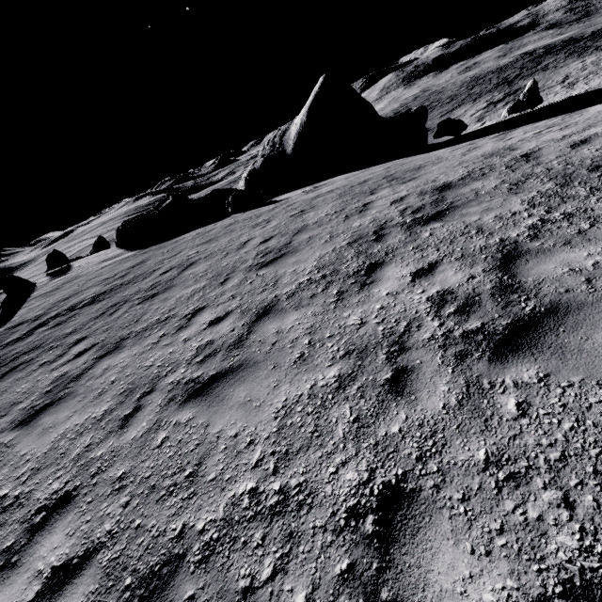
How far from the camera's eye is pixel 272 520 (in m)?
2.67

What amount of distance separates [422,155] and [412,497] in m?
15.4

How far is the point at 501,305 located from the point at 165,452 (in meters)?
4.60

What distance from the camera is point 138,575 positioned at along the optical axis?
272 cm

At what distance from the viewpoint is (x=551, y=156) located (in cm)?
701

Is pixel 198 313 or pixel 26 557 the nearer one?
pixel 26 557

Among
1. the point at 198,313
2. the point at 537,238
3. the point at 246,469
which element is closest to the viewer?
the point at 246,469

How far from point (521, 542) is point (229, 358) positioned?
4054 millimetres

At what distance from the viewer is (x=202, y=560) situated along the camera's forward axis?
8.61ft

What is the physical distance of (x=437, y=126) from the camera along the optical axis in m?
18.3

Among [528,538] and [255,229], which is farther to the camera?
[255,229]

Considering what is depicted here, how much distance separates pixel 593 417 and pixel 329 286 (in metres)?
3.96

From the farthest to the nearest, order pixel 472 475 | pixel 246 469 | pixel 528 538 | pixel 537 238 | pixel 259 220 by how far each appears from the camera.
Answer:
pixel 259 220, pixel 537 238, pixel 246 469, pixel 472 475, pixel 528 538

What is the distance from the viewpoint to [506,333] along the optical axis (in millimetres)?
3350

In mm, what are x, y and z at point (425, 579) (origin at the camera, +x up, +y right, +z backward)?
(-1859, 831, -2006)

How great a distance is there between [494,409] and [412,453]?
2.79 ft

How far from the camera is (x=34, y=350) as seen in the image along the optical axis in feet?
30.3

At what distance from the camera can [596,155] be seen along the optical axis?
617 centimetres

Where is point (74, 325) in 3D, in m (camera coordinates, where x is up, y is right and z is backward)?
(-0.81, -7.33, -9.75)

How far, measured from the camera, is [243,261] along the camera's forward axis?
887cm

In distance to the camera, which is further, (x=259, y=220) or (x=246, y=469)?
(x=259, y=220)

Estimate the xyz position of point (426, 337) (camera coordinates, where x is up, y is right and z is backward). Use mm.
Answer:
(-451, 1563, -3746)

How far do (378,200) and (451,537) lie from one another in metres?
8.32
